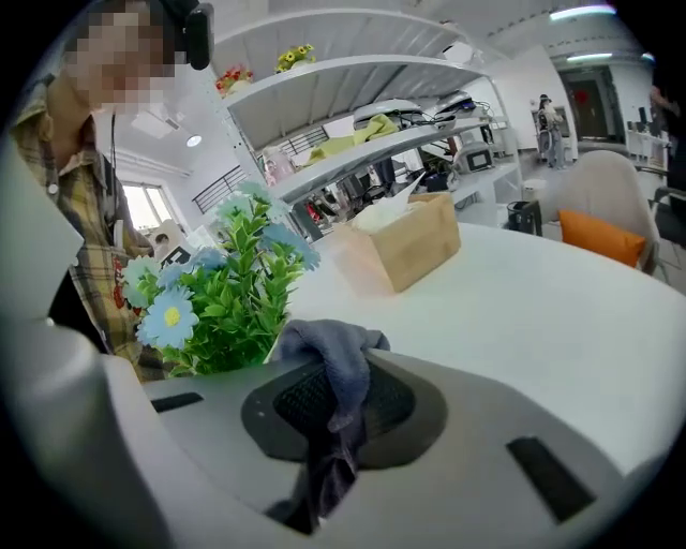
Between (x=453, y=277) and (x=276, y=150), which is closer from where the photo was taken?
(x=453, y=277)

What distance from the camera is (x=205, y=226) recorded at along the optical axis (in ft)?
11.760

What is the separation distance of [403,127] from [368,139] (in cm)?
26.1

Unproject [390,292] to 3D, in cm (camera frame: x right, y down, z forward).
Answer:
(5.4, 2.8, 20.5)

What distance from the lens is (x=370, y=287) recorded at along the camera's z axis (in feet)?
0.769

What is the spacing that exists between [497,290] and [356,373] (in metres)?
0.158

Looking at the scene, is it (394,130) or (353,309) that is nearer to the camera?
(353,309)

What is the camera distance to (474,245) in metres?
0.195

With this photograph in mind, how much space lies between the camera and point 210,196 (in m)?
5.182

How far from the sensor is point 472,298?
139mm

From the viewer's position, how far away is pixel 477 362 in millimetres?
95

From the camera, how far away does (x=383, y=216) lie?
22.9 centimetres

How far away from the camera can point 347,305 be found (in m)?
0.227

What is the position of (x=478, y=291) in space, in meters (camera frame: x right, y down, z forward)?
(0.134, 0.022, 0.141)

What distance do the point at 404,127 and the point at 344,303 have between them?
92.0 centimetres

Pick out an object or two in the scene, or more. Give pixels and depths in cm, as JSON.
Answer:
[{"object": "cloth", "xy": [327, 345], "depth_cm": 8.6}]

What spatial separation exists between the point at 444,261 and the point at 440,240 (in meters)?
0.031

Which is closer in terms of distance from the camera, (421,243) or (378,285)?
(421,243)
